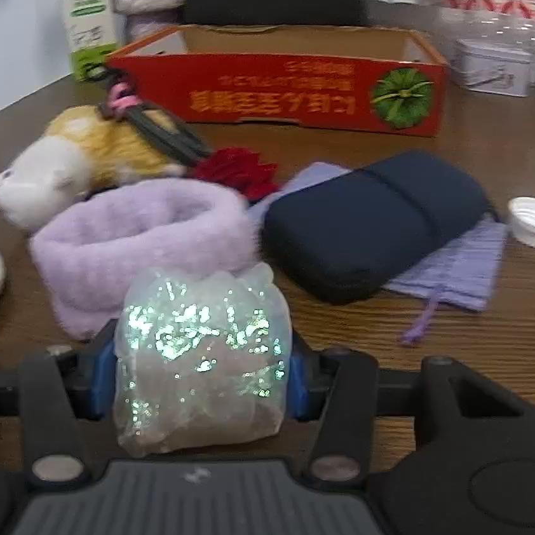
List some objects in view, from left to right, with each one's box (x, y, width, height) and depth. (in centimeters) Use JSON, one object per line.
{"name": "purple fluffy headband", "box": [30, 179, 227, 160], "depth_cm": 18.4}
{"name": "red cardboard box", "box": [105, 25, 342, 111], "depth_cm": 38.5}

